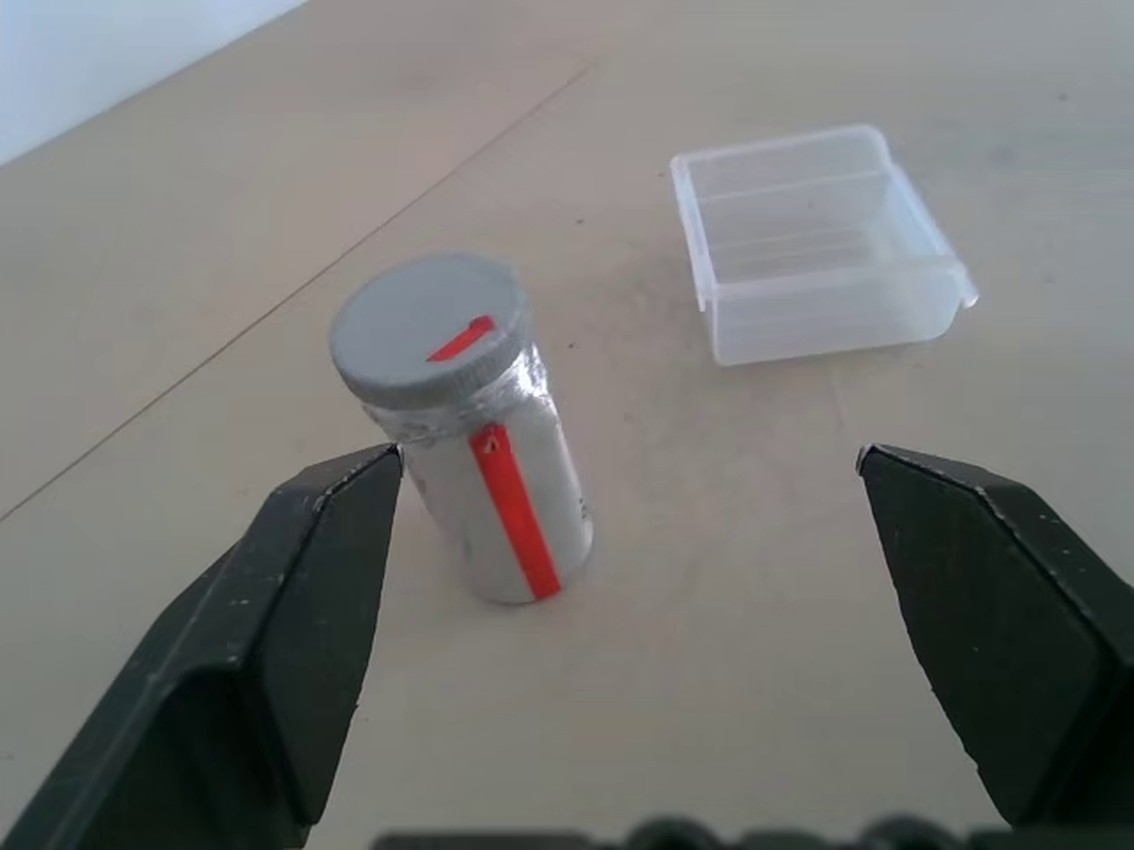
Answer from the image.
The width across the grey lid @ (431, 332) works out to 4.8 centimetres.
